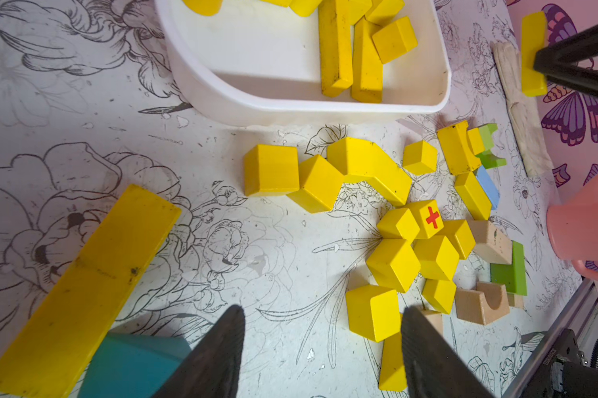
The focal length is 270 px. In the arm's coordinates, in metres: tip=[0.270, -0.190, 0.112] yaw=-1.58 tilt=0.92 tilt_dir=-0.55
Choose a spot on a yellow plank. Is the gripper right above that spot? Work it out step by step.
Yellow plank: pixel (38, 370)
Spot straight below the gripper: (237, 290)
Gap right in the image ~ -0.087 m
Gap up in the image ~ -0.023 m
Image right, in the arm's axes = (cos(yaw), sin(yaw)) = (cos(-1.58), sin(-1.58)) = (-0.009, -1.000)
Image up, in the arm's axes = (-sin(yaw), cos(yaw)) = (1.000, -0.009)
Move = gap right * image right + gap up * image up = -0.087 * (-0.009, -1.000) + (-0.023) * (1.000, -0.009) = (-0.022, 0.087) m
New position = tip + move = (0.270, -0.190) + (-0.022, 0.087) = (0.248, -0.103) m
Length of the move = sqrt((-0.022)**2 + 0.087**2) = 0.090 m
Lined up (within 0.02 m)? 0.090 >= 0.02, so no
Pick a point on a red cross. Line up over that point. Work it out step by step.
Red cross: pixel (434, 213)
Spot straight below the gripper: (237, 290)
Gap right in the image ~ 0.178 m
Gap up in the image ~ 0.057 m
Image right, in the arm's axes = (cos(yaw), sin(yaw)) = (cos(-1.58), sin(-1.58)) = (-0.009, -1.000)
Image up, in the arm's axes = (-sin(yaw), cos(yaw)) = (1.000, -0.009)
Move = gap right * image right + gap up * image up = 0.178 * (-0.009, -1.000) + 0.057 * (1.000, -0.009) = (0.055, -0.179) m
New position = tip + move = (0.270, -0.190) + (0.055, -0.179) = (0.325, -0.369) m
Length of the move = sqrt(0.055**2 + (-0.179)**2) = 0.187 m
Lined up to begin with (within 0.02 m)? 0.187 >= 0.02, so no
